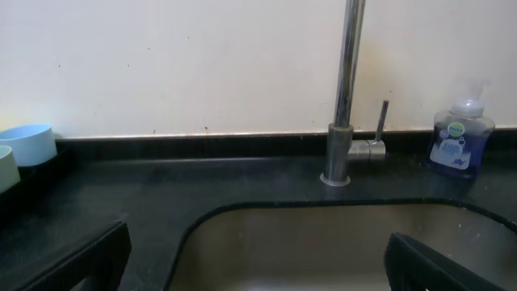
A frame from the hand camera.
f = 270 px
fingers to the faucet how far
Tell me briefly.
12.9 in in a straight line.
